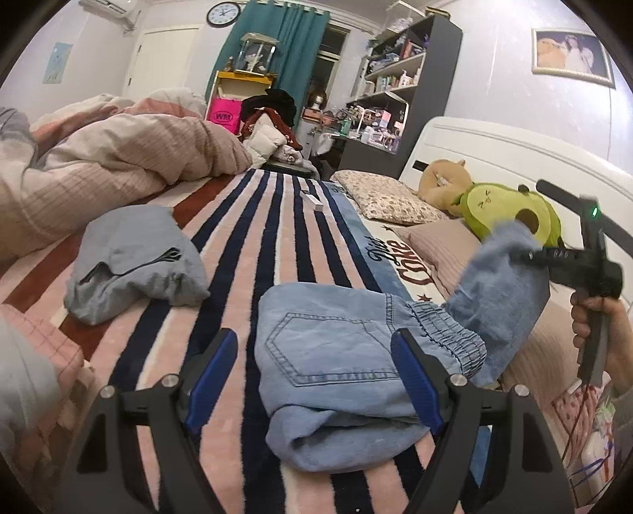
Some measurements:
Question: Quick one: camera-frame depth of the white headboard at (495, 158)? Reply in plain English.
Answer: Seen from the camera, the white headboard at (495, 158) lies at a depth of 0.738 metres.

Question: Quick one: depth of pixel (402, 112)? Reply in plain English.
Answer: Seen from the camera, pixel (402, 112) lies at a depth of 1.656 metres.

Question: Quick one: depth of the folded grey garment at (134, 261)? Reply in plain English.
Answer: Seen from the camera, the folded grey garment at (134, 261) lies at a depth of 0.273 metres.

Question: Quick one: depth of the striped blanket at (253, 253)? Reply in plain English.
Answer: Seen from the camera, the striped blanket at (253, 253) lies at a depth of 0.446 metres.

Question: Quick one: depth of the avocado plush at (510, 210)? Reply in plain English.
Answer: Seen from the camera, the avocado plush at (510, 210) lies at a depth of 0.521 metres.

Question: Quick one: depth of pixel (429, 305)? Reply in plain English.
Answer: Seen from the camera, pixel (429, 305) lies at a depth of 0.312 metres.

